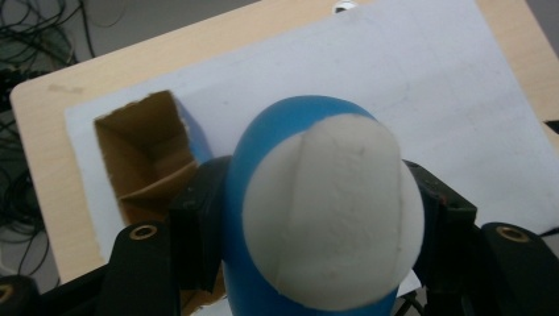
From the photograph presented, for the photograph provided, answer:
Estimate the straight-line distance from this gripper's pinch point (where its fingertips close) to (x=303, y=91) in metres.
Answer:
0.42

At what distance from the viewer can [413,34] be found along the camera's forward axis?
1.757 feet

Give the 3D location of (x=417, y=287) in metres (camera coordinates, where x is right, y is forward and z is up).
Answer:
(0.227, 0.471, -0.214)

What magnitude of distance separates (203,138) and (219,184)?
1.315ft

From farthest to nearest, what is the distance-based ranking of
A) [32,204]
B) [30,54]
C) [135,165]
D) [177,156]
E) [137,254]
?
[30,54] → [32,204] → [177,156] → [135,165] → [137,254]

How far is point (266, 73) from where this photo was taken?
0.52 meters

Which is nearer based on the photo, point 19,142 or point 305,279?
point 305,279

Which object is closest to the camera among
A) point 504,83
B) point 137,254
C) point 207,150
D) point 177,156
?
point 137,254

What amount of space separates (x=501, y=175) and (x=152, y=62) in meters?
0.67

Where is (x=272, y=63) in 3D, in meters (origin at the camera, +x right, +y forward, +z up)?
(-0.014, 0.524, 0.174)

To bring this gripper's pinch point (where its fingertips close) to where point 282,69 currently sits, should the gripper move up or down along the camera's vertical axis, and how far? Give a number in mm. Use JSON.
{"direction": "up", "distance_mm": 171}

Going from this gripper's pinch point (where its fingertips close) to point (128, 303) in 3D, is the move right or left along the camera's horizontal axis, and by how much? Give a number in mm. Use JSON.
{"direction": "left", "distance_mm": 36}

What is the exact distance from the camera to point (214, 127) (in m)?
0.50

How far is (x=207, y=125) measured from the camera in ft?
1.65

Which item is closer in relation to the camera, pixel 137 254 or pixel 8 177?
pixel 137 254

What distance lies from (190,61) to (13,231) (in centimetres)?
115.0

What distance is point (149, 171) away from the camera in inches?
17.80

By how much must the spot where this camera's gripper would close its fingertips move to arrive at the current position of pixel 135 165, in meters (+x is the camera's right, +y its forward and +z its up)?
(-0.217, 0.295, -0.002)

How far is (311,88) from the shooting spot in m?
0.52

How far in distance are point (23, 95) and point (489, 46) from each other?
87.7cm

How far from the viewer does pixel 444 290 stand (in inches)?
3.00

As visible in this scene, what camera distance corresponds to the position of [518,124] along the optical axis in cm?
51.2

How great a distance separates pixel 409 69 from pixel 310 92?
19.0cm

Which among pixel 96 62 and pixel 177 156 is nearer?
pixel 177 156

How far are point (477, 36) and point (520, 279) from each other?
635 millimetres

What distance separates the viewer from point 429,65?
52.7 centimetres

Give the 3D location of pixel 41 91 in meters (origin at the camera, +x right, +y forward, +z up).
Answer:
(-0.445, 0.530, 0.125)
